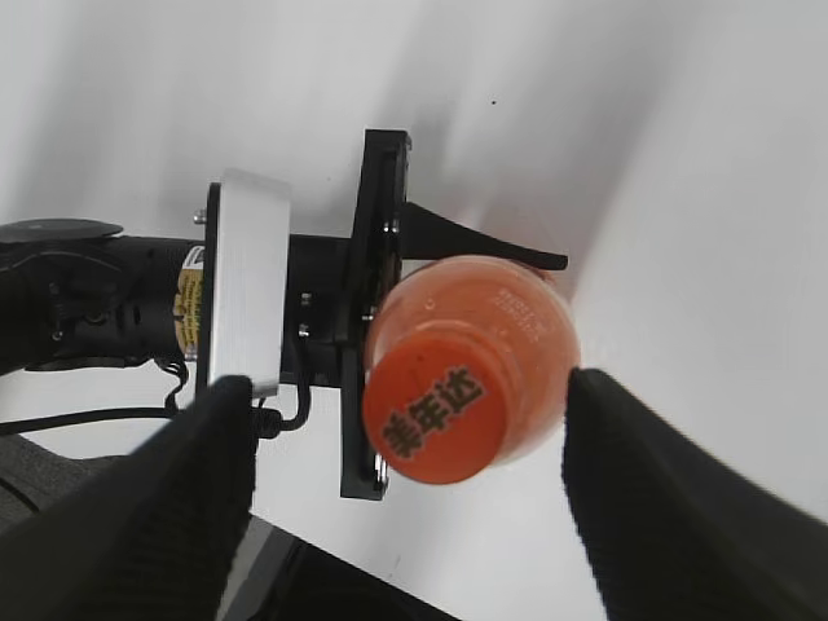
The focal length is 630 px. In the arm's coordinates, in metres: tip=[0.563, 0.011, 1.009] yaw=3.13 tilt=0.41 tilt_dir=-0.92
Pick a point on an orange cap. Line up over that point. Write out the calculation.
Orange cap: pixel (435, 414)
Going straight down, the gripper lands at: (411, 418)
Error right in the picture: about 0.005 m
Error up in the picture: about 0.001 m
Picture right, in the arm's axes = (cos(yaw), sin(yaw)) = (cos(3.13), sin(3.13)) = (-1.000, 0.012)
Picture up, in the arm's axes = (-sin(yaw), cos(yaw)) = (-0.012, -1.000)
Move = error right * picture right + error up * picture up = 0.005 * (-1.000, 0.012) + 0.001 * (-0.012, -1.000) = (-0.005, -0.001) m
New position = tip + move = (0.563, 0.011) + (-0.005, -0.001) = (0.558, 0.010) m
Length of the move = sqrt((-0.005)^2 + (-0.001)^2) = 0.005 m
Lined up before the move (within 0.02 m)? 0.005 < 0.02, so yes
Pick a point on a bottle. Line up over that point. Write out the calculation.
Bottle: pixel (472, 355)
Going straight down, the gripper lands at: (411, 418)
Error right in the picture: about 0.011 m
Error up in the picture: about 0.012 m
Picture right, in the arm's axes = (cos(yaw), sin(yaw)) = (cos(3.13), sin(3.13)) = (-1.000, 0.012)
Picture up, in the arm's axes = (-sin(yaw), cos(yaw)) = (-0.012, -1.000)
Move = error right * picture right + error up * picture up = 0.011 * (-1.000, 0.012) + 0.012 * (-0.012, -1.000) = (-0.011, -0.012) m
New position = tip + move = (0.563, 0.011) + (-0.011, -0.012) = (0.552, -0.001) m
Length of the move = sqrt((-0.011)^2 + (-0.012)^2) = 0.016 m
Lined up before the move (within 0.02 m)? 0.016 < 0.02, so yes
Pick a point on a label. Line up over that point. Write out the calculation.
Label: pixel (188, 298)
Going straight down, the gripper lands at: (411, 418)
Error right in the picture: about -0.125 m
Error up in the picture: about 0.006 m
Picture right, in the arm's axes = (cos(yaw), sin(yaw)) = (cos(3.13), sin(3.13)) = (-1.000, 0.012)
Picture up, in the arm's axes = (-sin(yaw), cos(yaw)) = (-0.012, -1.000)
Move = error right * picture right + error up * picture up = -0.125 * (-1.000, 0.012) + 0.006 * (-0.012, -1.000) = (0.125, -0.007) m
New position = tip + move = (0.563, 0.011) + (0.125, -0.007) = (0.688, 0.004) m
Length of the move = sqrt(0.125^2 + (-0.007)^2) = 0.125 m
Lined up before the move (within 0.02 m)? 0.125 >= 0.02, so no
